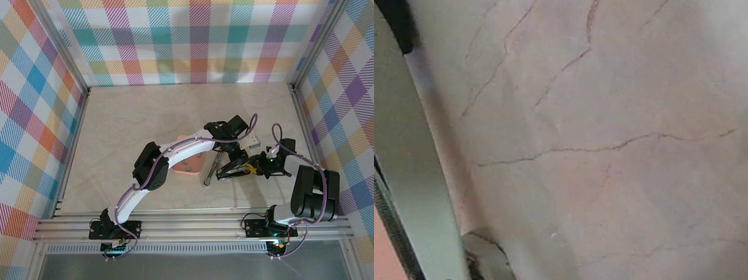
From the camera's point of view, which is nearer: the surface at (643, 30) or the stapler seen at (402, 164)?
The surface at (643, 30)
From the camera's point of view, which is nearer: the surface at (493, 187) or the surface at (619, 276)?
The surface at (619, 276)
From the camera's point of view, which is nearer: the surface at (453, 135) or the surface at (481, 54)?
The surface at (481, 54)
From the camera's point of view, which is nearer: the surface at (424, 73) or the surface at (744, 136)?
The surface at (744, 136)
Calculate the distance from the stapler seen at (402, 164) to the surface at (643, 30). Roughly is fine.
Roughly 12 cm
